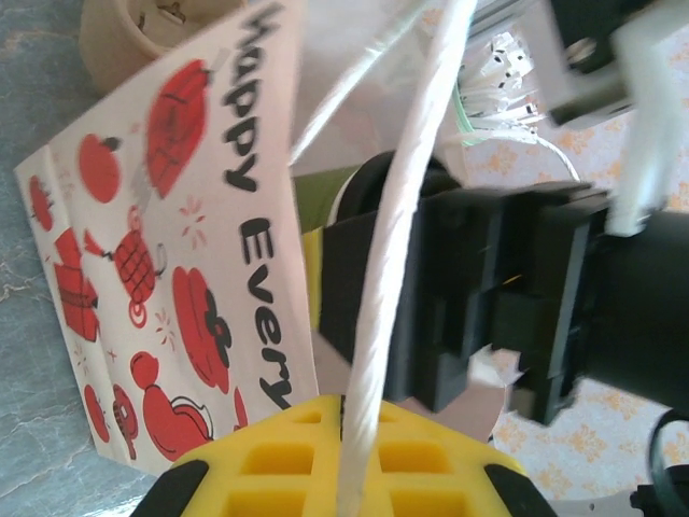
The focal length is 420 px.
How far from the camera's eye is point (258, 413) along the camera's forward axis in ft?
0.477

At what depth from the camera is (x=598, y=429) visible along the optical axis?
26.43 inches

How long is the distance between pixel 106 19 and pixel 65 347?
0.226 m

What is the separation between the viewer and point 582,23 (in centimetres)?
11.2

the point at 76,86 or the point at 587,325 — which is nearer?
the point at 587,325

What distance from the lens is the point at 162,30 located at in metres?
0.326

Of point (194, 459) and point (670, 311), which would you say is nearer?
point (194, 459)

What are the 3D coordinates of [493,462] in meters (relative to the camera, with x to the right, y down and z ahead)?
(0.023, 0.030, 0.063)

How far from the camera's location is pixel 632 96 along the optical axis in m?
0.108

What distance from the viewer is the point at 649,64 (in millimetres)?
104

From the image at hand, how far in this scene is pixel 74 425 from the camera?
30.1 cm

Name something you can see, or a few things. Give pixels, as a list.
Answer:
- white paper gift bag (183, 269)

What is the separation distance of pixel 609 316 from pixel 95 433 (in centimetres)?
32.5

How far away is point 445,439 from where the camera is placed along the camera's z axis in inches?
2.76

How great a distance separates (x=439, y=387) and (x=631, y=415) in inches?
27.48

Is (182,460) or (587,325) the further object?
(587,325)

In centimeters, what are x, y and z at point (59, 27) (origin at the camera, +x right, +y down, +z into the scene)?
(-22.3, -18.5, 33.5)
